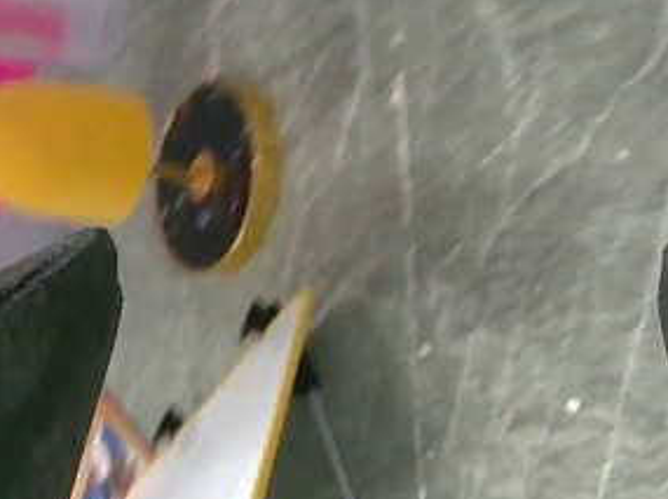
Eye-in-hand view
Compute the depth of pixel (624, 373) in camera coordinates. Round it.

45 centimetres

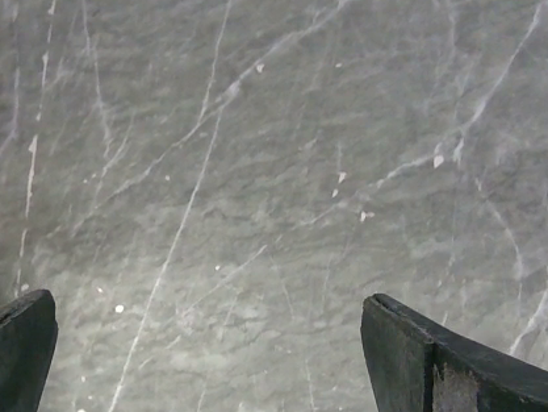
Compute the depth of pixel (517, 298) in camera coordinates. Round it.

38 centimetres

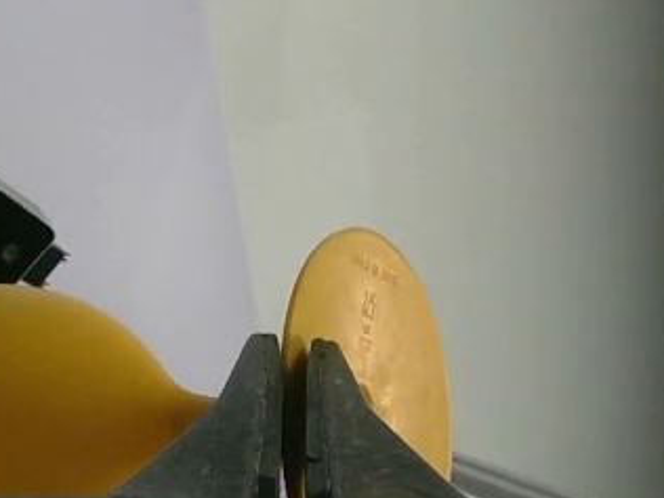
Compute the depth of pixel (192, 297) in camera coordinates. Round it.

95 centimetres

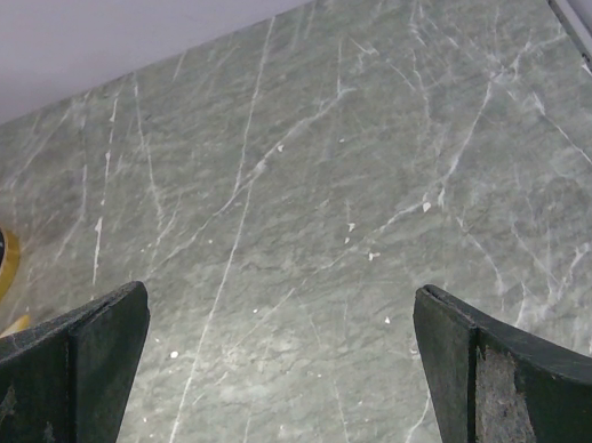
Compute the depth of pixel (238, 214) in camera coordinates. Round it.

52 centimetres

